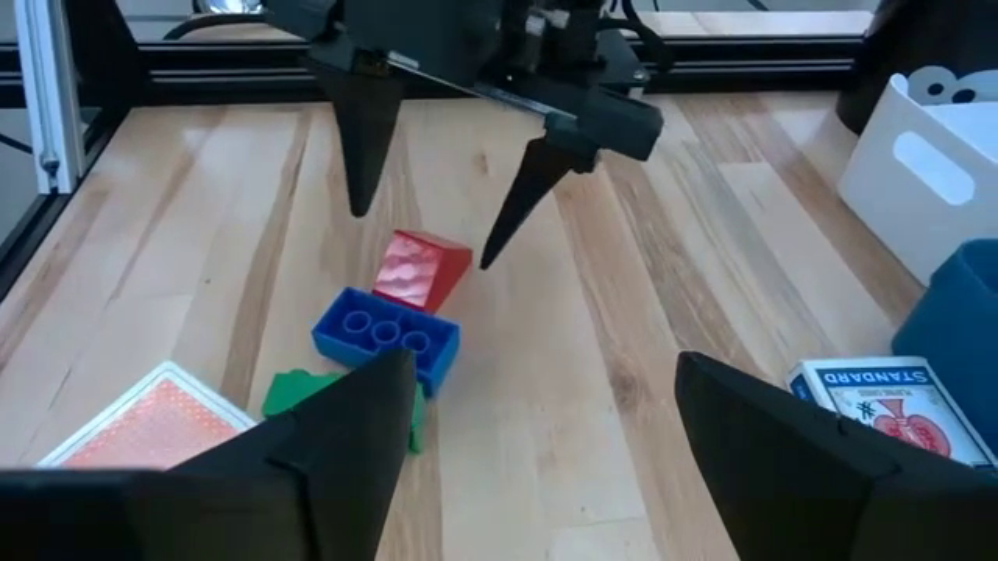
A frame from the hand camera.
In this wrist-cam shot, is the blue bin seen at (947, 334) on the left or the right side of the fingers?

Right, as far as I can tell.

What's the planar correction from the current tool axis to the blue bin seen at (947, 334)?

It's 203 mm to the right and 52 mm down.

